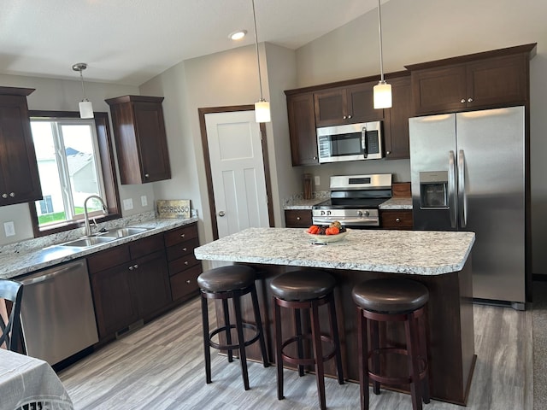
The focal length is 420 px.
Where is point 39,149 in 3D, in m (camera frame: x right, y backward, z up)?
(-2.18, -3.88, 0.52)

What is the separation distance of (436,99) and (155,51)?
263 cm

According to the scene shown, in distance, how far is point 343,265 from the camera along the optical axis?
7.49 feet

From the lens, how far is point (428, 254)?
229 cm

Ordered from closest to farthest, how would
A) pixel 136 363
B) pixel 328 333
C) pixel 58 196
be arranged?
pixel 328 333 → pixel 136 363 → pixel 58 196

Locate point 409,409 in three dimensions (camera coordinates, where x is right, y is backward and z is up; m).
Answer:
(0.78, -2.38, -1.17)

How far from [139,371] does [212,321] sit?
0.88 metres

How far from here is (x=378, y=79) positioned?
430 centimetres

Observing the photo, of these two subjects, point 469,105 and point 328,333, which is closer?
point 328,333

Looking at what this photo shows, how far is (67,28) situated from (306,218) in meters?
2.84

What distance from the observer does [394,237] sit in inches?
109

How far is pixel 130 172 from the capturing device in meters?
4.39

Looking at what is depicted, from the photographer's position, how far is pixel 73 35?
10.6 feet

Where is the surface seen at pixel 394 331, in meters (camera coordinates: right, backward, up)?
(0.72, -2.48, -0.76)

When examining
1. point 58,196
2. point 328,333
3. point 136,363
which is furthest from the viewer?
point 58,196

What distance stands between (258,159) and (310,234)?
1955 mm

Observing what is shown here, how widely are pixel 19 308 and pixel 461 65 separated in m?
3.71

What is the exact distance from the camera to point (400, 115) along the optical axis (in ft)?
14.0

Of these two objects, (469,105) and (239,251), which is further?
(469,105)

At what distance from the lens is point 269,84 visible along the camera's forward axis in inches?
175

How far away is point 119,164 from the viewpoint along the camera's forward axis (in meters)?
4.46

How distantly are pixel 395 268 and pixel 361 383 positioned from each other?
69 centimetres

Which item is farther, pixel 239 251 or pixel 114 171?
pixel 114 171
